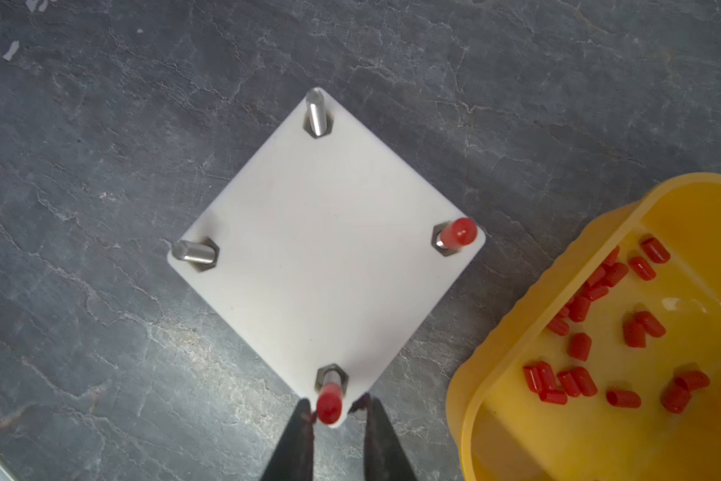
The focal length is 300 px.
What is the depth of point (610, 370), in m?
0.231
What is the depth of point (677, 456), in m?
0.216
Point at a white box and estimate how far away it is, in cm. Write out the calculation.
Location: (322, 248)
Edge pixels: (248, 344), (406, 163)
Span in pixels = √((406 - 248)² + (344 - 163)²) = 240 px
Physical span ≈ 10.6 cm
Depth = focal length · physical span / span in pixels = 300 · 10.6 / 240 = 13.2 cm
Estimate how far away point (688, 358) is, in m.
0.231
